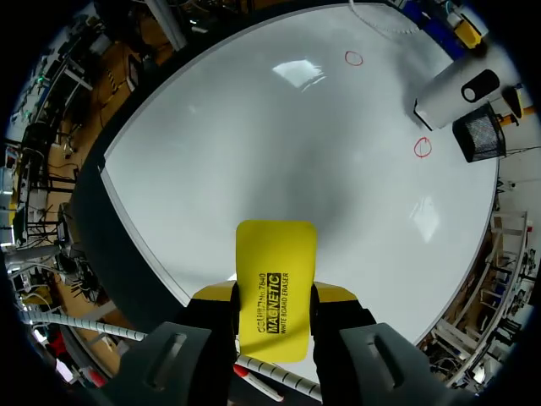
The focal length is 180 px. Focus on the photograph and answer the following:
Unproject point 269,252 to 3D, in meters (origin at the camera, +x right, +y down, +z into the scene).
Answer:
(-0.003, 0.024, 0.094)

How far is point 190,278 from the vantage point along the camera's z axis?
0.169 m

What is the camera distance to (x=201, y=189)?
6.69 inches

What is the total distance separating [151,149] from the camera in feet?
0.560

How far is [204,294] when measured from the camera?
8.1 centimetres

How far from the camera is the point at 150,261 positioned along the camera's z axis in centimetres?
16.9

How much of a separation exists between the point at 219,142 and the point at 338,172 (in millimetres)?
126

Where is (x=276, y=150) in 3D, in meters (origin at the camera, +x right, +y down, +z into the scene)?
(0.002, -0.056, 0.170)

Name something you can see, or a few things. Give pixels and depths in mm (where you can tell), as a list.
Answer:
- probe [451, 94]
- black mesh basket [477, 135]
- eraser [275, 288]: 91 mm

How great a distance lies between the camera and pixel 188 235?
0.169 metres

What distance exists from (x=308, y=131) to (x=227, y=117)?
0.288ft

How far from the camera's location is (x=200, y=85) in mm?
172

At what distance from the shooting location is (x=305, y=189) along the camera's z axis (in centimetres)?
17.0

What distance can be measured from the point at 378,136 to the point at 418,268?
177mm

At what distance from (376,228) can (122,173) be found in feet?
1.046
